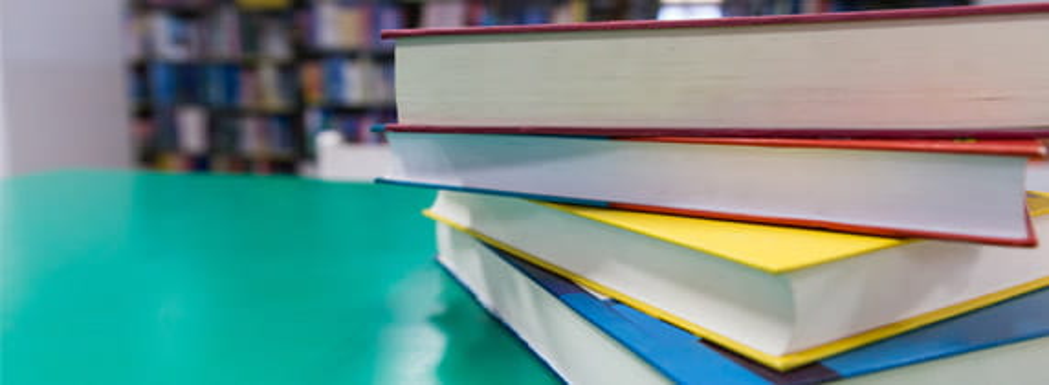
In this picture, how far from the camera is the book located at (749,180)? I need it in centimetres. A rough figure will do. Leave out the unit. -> 33
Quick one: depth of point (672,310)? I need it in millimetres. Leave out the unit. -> 325
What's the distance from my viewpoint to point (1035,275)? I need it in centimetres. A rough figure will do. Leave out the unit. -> 36
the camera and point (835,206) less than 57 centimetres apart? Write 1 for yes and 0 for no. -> 1
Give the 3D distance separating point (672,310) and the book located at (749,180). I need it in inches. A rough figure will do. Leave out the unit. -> 2
